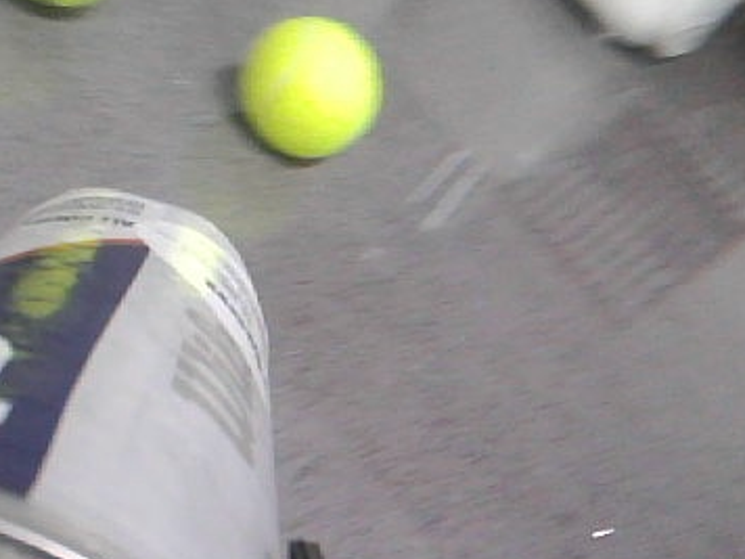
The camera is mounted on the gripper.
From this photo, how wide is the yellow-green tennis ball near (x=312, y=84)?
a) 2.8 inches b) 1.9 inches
a
